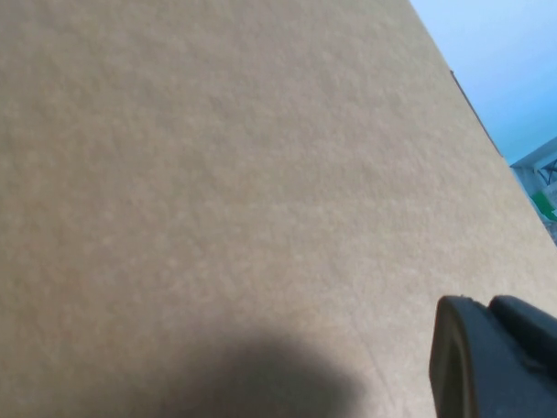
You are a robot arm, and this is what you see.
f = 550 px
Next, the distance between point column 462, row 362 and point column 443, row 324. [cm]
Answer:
My estimate is 1.9 cm.
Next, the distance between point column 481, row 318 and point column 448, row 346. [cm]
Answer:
My estimate is 0.9 cm.
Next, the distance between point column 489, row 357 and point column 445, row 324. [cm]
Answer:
My estimate is 2.0 cm.
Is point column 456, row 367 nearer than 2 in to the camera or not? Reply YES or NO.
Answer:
NO
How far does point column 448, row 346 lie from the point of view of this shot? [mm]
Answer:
About 106 mm.
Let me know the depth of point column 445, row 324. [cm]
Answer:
Roughly 10.9 cm from the viewpoint.
